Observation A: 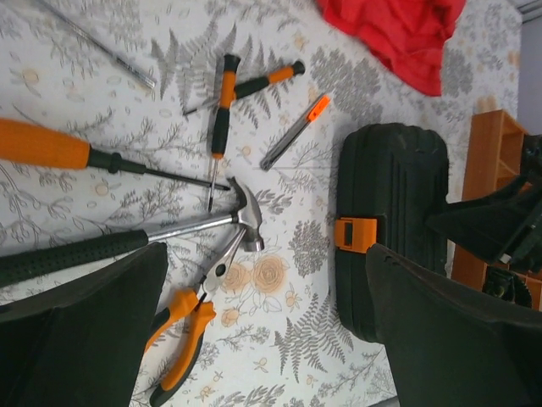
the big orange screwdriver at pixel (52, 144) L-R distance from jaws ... 14.2 cm to the left.
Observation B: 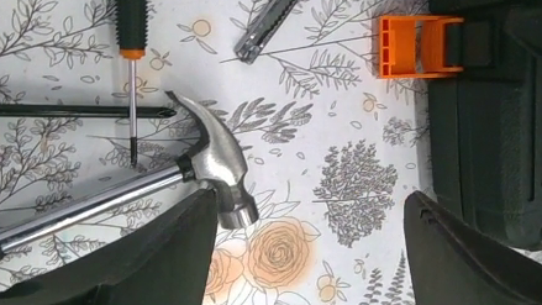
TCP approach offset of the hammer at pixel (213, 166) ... 5.3 cm.
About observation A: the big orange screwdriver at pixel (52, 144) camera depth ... 21.5 cm.
